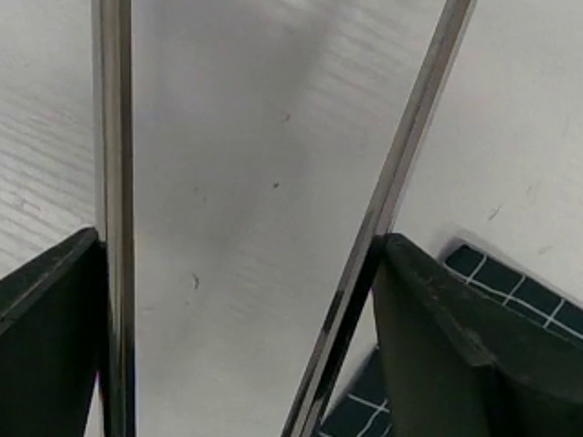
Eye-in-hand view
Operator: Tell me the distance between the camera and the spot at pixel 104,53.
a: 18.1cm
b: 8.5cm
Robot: a
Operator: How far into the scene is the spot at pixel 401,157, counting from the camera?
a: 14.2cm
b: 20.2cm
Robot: b
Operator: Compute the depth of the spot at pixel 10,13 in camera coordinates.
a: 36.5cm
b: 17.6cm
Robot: b
